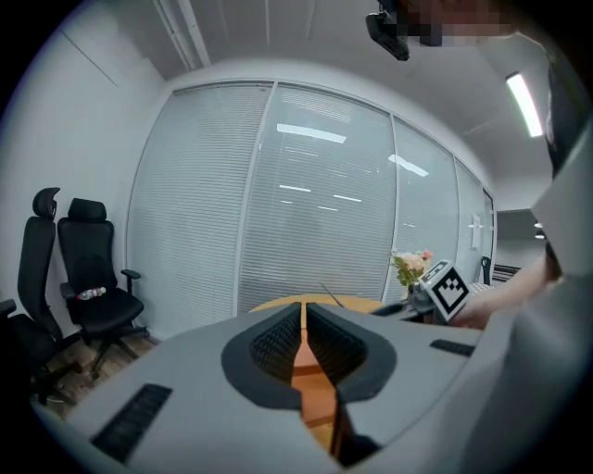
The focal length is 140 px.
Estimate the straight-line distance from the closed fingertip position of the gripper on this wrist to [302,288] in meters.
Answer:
0.842

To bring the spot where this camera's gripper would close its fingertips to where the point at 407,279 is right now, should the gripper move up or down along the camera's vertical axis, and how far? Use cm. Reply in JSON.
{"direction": "down", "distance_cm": 11.8}

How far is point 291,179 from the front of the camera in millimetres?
874

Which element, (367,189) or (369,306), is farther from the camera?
(367,189)

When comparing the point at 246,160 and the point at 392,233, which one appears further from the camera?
the point at 392,233

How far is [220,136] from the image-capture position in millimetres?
811

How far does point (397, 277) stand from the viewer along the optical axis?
20.09 inches

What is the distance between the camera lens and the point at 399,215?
0.958 meters

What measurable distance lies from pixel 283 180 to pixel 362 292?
969mm

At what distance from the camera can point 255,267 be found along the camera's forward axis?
867mm

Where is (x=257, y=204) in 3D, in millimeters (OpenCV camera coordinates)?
(-258, -205, 858)

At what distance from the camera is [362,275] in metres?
0.939

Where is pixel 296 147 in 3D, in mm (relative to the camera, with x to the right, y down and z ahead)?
(-6, -614, 872)

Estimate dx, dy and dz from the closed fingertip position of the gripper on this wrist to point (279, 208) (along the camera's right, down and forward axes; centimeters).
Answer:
(-12.5, -22.9, 76.2)

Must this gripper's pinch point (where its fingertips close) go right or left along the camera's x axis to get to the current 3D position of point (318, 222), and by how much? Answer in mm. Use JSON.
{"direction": "right", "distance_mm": 125}

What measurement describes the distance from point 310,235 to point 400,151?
1117 mm

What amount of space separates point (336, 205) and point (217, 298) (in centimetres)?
103.3

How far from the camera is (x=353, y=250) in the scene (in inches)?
36.47

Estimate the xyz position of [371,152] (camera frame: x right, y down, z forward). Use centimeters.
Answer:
(57.4, -66.1, 92.8)

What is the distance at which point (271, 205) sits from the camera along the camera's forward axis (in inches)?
34.14

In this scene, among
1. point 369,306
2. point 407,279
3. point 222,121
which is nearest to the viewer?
point 407,279

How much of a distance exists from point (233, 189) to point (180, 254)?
1.937 ft

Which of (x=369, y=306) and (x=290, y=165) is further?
(x=290, y=165)

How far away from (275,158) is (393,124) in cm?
117.1

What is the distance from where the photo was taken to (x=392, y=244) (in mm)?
954

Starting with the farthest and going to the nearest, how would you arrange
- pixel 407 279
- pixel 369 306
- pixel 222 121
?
1. pixel 222 121
2. pixel 369 306
3. pixel 407 279

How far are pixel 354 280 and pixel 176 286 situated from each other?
4.251 ft
